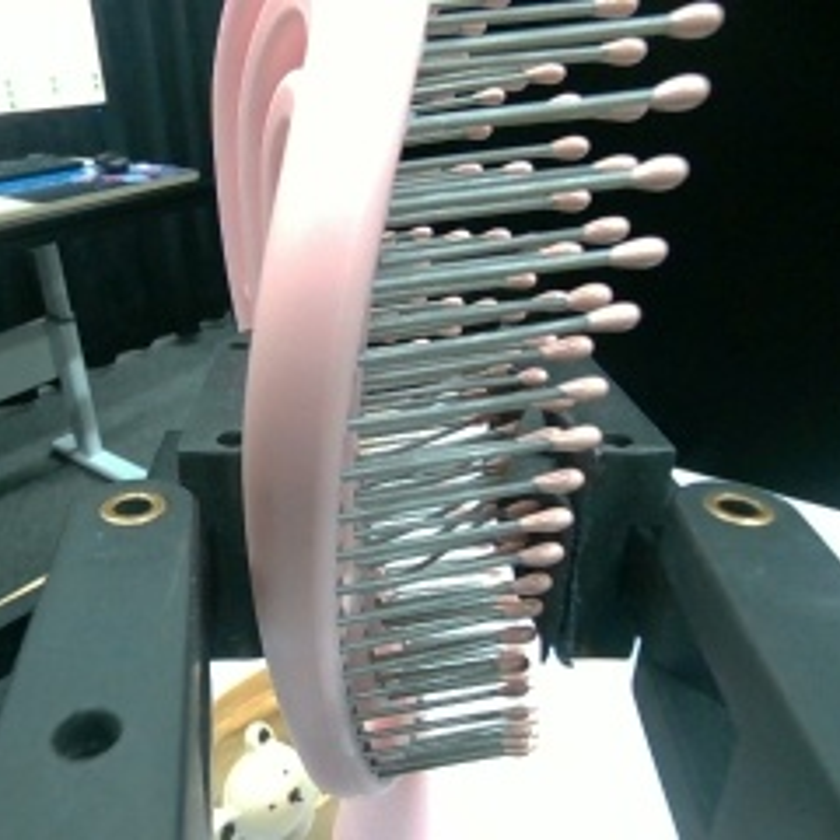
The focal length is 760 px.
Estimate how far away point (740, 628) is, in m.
0.062
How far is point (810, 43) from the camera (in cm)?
63.0
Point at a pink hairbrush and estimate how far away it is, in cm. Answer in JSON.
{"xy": [432, 635], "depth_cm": 9.0}
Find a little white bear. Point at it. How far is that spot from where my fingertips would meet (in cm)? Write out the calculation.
Where the fingertips would meet: pixel (410, 434), depth ≈ 11.2 cm
Little white bear: pixel (274, 796), depth ≈ 22.8 cm
Forward = object depth − fingertip depth = 22.8 − 11.2 = 11.6 cm
Right of the fingertips ≈ -3.0 cm
Down from the fingertips ≈ 11.1 cm
Distance = √(forward² + right² + down²) = √(11.6² + (-3.0)² + 11.1²) = 16.3 cm
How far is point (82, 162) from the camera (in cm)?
157.0
